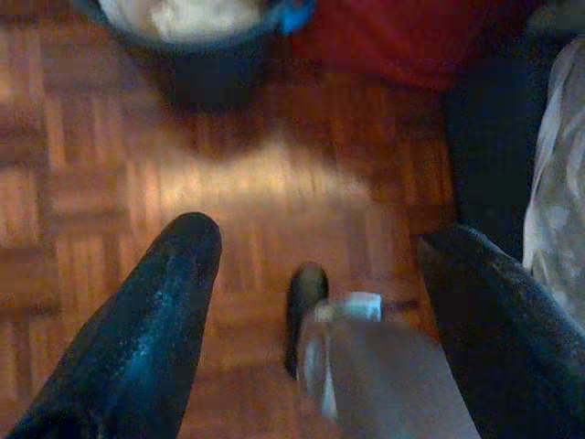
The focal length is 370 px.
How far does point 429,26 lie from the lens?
1.772 ft

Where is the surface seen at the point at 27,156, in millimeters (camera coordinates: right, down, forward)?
(-440, -109, 616)

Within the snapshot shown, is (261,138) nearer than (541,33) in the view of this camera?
No

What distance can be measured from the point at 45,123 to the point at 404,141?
631mm

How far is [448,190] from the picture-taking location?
704mm

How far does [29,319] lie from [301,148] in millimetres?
530

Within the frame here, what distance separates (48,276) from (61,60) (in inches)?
14.53

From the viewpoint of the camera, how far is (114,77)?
63.9 centimetres

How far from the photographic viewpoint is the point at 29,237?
0.608 metres

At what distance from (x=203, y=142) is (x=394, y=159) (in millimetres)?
350

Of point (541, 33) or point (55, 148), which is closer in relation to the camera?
point (541, 33)

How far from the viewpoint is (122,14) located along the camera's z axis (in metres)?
0.479

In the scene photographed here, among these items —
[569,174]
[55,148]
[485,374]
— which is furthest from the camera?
[55,148]

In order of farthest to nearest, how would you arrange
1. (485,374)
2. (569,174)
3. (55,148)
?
(55,148) → (569,174) → (485,374)

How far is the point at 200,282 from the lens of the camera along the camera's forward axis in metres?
0.078

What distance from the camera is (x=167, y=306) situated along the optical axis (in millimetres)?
64

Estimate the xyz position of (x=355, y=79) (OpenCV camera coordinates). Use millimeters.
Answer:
(117, -266, 689)

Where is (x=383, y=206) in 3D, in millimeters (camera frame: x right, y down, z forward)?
(167, -29, 685)

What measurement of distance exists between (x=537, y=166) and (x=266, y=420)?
0.571 meters

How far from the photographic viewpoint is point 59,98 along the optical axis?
631 mm

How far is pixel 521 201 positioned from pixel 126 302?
22.69 inches

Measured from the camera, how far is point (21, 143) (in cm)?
61.6

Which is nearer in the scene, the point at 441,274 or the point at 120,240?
the point at 441,274
